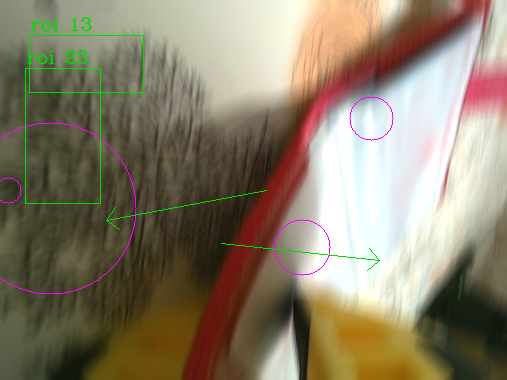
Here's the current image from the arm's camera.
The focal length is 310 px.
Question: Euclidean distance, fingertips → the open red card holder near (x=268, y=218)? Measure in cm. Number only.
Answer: 3.8

